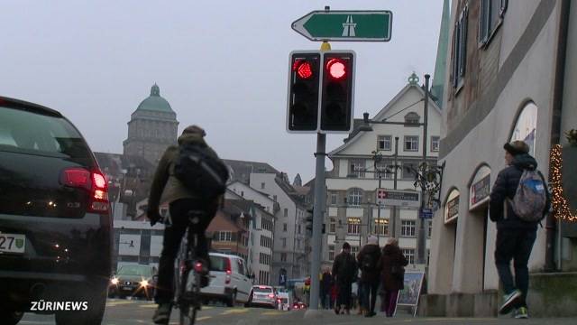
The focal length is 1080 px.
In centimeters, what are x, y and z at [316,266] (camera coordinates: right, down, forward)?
(37, 137, 1423)

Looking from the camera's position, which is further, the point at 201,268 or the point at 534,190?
the point at 534,190

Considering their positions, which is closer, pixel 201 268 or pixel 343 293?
pixel 201 268

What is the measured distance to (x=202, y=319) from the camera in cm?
1445

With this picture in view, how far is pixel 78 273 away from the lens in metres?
7.34

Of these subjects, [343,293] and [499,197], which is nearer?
[499,197]

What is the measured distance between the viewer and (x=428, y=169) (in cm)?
3058

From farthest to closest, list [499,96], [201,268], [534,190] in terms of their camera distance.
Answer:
[499,96] → [534,190] → [201,268]

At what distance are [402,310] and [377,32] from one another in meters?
22.1

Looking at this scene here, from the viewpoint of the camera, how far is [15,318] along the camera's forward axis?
29.4ft

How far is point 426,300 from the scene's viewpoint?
25.6 metres

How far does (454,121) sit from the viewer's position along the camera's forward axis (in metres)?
26.2

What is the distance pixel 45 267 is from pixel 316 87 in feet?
20.2

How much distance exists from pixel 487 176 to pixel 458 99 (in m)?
5.53

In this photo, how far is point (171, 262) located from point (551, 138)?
748 cm

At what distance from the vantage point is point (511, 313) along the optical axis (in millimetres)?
12797

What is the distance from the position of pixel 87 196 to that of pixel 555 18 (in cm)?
839

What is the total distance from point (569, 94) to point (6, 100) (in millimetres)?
8085

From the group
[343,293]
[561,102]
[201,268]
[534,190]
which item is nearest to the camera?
[201,268]

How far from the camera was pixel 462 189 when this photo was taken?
940 inches

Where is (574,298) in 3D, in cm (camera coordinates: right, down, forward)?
(321, 152, 1210)

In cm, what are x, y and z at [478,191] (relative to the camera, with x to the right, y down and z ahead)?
(373, 58, 2125)

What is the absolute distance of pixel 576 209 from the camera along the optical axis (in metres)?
12.8
